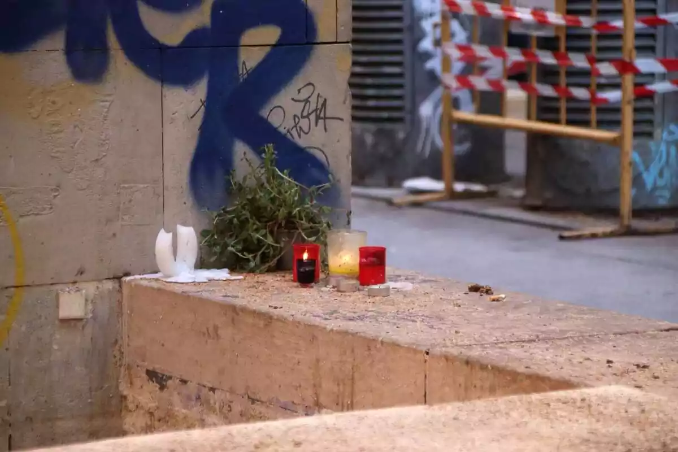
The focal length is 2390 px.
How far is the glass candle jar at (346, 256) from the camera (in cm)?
873.4
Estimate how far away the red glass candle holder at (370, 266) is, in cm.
842.2
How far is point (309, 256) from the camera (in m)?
8.49
